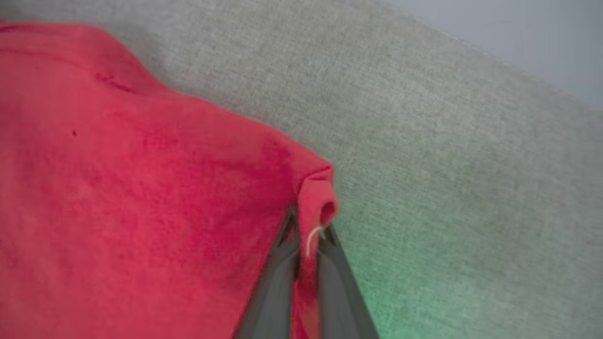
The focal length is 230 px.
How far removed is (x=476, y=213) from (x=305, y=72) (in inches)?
4.34

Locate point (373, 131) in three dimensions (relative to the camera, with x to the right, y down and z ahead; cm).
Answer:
(3.7, -1.8, 11.8)

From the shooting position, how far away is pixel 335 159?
0.115 m

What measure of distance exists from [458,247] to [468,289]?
2.0cm

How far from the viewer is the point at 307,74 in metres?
0.120

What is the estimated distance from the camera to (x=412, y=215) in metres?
0.111

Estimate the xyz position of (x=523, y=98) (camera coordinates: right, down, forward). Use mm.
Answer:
(120, -37, 121)

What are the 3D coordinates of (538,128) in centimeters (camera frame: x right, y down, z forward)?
(12.6, -2.1, 11.9)

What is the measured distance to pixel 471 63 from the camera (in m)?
0.123

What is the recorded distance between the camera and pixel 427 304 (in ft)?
0.352

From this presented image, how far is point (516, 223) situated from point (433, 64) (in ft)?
0.296

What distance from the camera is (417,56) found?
0.123 m

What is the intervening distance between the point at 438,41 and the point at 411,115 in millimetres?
46

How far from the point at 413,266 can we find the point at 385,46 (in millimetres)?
112

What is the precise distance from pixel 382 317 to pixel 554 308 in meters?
0.084

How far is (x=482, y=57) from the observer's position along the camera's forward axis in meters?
0.124

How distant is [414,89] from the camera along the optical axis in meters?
0.121

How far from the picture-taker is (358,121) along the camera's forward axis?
118 mm
